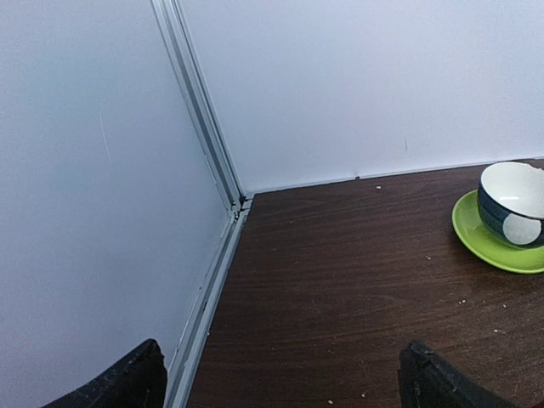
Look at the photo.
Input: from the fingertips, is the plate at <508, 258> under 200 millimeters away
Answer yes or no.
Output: No
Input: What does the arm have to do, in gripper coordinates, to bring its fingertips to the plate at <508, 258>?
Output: Right by 237 millimeters, down by 52 millimeters, forward by 129 millimeters
